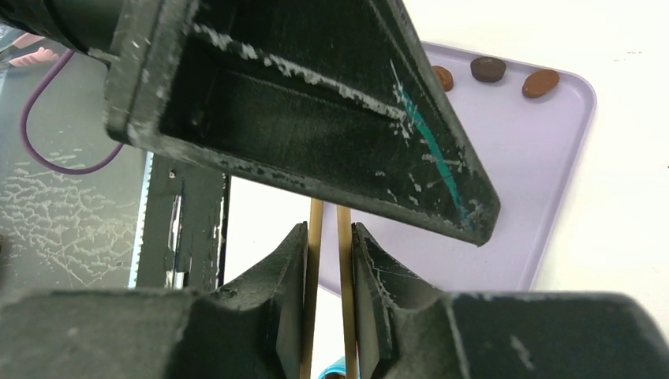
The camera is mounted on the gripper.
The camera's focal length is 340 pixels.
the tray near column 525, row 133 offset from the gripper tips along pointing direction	18.7 cm
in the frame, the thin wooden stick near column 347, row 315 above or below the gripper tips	below
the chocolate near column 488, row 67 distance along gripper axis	25.2 cm
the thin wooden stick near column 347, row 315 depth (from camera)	12.0 cm
